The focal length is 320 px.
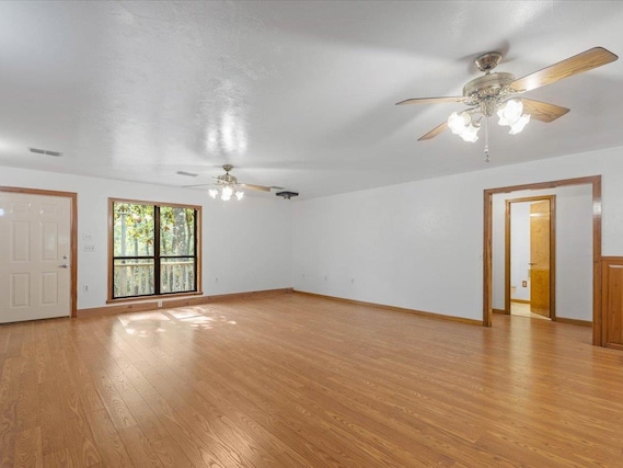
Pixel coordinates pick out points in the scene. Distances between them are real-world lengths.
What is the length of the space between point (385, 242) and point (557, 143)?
3288 millimetres

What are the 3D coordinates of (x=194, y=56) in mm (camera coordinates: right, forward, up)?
(-740, 1994, 1117)

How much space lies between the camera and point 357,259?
7.15 metres

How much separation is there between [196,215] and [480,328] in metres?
5.86

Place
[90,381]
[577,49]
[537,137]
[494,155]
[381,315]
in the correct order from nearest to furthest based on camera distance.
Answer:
[577,49], [90,381], [537,137], [494,155], [381,315]

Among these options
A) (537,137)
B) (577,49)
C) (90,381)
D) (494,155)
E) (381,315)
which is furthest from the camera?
(381,315)

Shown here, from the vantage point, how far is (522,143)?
388 cm

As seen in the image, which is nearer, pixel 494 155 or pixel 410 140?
pixel 410 140

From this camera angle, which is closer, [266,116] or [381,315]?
[266,116]

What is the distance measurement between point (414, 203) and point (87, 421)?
563 cm

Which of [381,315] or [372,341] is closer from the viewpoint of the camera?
[372,341]

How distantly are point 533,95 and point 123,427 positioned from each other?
3954mm

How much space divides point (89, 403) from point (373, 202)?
572cm

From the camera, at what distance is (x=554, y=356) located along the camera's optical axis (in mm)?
3763

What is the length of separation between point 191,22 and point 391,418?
9.29 ft

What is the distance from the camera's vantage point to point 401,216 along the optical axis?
6354mm

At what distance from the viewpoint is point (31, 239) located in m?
5.03

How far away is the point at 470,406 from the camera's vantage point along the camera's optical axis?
2553 mm

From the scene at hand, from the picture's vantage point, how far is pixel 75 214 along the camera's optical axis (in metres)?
5.43

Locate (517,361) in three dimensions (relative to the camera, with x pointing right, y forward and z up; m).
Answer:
(2.25, 3.60, -1.39)

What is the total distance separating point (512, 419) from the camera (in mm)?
2372

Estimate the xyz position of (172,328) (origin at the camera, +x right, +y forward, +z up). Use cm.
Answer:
(-213, 482, -144)

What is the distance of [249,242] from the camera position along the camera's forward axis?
7889mm
